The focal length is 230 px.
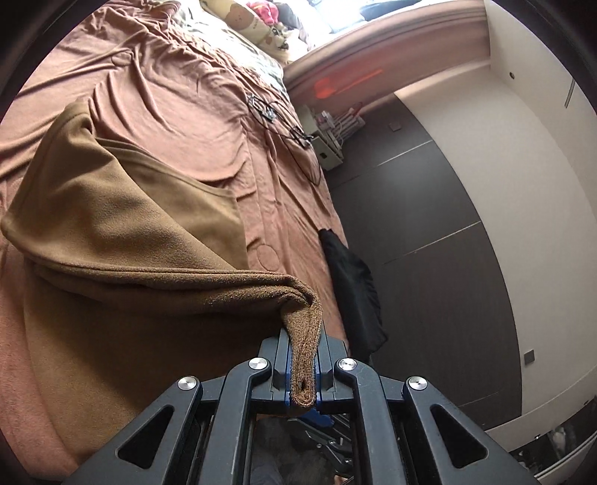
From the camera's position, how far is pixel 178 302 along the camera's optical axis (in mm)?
99

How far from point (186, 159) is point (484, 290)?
62.62 inches

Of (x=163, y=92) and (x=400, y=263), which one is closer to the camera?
(x=163, y=92)

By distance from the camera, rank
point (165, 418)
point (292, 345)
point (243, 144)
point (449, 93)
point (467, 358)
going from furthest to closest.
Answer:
1. point (449, 93)
2. point (467, 358)
3. point (243, 144)
4. point (292, 345)
5. point (165, 418)

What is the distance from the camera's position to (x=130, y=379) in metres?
0.111

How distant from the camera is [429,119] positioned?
1.357m

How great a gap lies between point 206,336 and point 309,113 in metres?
1.691

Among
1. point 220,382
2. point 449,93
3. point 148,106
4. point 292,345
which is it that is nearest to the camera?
point 220,382

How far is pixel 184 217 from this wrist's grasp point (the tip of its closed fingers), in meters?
0.216

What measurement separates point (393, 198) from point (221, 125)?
1.353m

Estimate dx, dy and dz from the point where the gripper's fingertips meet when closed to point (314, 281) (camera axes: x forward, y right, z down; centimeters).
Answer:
(35.9, 3.0, 1.3)

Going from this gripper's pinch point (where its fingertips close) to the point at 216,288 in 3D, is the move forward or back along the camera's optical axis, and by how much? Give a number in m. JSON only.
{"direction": "back", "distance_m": 0.029}

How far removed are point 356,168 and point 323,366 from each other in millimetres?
1800

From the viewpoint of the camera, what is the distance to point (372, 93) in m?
1.425

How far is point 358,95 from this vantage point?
1430 mm

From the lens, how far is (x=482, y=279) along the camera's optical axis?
111.4 centimetres

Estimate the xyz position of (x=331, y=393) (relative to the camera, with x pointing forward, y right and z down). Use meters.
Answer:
(0.068, 0.011, 0.046)

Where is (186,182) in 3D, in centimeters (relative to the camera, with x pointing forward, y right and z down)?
(28.1, -15.9, -10.7)

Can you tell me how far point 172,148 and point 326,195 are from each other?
1.898ft

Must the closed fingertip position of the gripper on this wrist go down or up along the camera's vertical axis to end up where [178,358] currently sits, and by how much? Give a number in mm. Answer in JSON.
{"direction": "down", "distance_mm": 28}

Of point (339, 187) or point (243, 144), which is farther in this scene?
point (339, 187)

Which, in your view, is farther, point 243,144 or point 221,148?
point 243,144

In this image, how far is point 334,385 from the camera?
0.237 feet

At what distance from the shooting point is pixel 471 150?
46.65 inches

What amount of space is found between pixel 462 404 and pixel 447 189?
1.480m

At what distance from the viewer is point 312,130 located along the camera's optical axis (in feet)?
4.541

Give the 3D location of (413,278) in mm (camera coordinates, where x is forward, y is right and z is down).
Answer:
(1369, 734, 127)
